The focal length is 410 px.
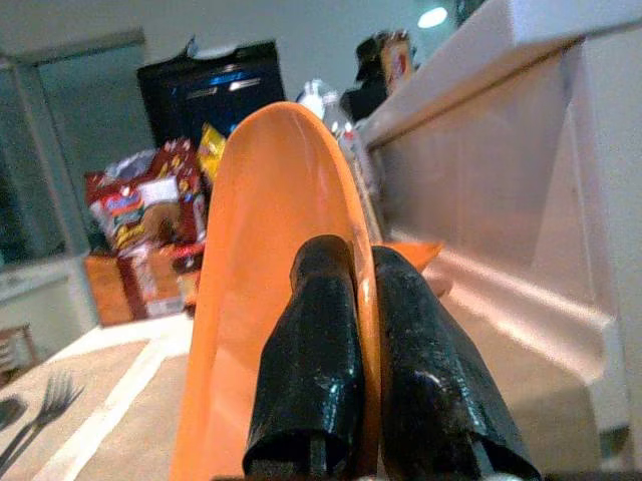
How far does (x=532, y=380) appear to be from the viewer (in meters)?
0.271

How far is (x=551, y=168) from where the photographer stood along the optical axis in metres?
0.275

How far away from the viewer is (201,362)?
0.779 ft

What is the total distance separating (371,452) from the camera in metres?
0.060

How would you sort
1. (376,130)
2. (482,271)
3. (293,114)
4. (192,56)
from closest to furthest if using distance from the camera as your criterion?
(293,114) < (482,271) < (376,130) < (192,56)

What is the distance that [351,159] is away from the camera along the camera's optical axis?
0.607 m

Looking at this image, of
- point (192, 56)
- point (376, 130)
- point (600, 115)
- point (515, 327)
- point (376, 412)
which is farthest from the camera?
point (192, 56)

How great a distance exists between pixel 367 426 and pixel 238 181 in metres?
0.165

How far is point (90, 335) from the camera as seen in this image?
674 mm

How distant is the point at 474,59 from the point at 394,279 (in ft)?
0.834

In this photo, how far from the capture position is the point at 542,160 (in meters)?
0.282

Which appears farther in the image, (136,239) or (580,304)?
(136,239)

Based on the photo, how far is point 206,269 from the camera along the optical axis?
243 mm

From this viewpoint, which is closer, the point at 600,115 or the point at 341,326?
the point at 341,326

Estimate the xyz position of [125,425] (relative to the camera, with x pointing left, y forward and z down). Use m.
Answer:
(0.165, 0.334, 0.160)

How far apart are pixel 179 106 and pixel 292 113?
2.487ft

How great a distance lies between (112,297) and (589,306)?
67.6 centimetres

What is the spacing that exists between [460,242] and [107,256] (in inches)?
22.28

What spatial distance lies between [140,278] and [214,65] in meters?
0.446

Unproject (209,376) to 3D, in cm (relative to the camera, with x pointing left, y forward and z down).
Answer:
(6.6, 23.0, 8.1)

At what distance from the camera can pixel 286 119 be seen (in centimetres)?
14.4

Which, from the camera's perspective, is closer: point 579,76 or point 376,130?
point 579,76

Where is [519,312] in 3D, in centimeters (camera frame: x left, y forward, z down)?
(-16.5, 34.2, 6.6)
